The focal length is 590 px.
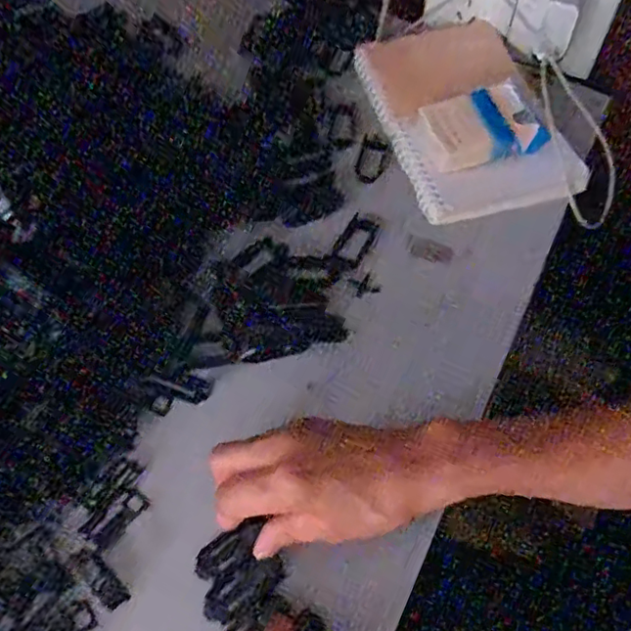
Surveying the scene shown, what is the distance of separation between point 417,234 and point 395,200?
0.037m

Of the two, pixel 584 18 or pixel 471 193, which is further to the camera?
pixel 584 18

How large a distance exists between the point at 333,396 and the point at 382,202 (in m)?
0.172

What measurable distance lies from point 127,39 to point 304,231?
185mm

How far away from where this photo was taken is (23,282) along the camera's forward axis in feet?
1.265

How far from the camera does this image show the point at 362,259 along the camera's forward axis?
1.527 ft

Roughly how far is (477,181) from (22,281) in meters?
0.347

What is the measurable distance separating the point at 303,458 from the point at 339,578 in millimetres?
87

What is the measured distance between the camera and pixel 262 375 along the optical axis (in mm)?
419

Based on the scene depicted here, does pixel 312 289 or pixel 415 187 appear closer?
pixel 312 289

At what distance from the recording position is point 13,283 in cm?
38.3

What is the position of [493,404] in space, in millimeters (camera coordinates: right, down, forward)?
(128, 64, 416)

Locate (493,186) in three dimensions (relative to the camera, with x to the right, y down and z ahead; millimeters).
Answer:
(147, -106, 492)

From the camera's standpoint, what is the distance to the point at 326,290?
0.451 metres

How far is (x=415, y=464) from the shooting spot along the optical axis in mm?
338

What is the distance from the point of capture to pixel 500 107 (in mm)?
502

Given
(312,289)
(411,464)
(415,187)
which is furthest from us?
(415,187)

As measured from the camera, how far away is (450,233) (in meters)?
0.480

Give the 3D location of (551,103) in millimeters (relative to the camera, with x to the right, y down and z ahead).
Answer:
(203, -181, 514)

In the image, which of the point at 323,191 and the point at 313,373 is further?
the point at 323,191

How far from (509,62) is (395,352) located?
0.342m

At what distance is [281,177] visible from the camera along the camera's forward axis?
48.5 centimetres

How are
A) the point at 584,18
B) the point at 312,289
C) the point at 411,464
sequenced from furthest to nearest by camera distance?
1. the point at 584,18
2. the point at 312,289
3. the point at 411,464
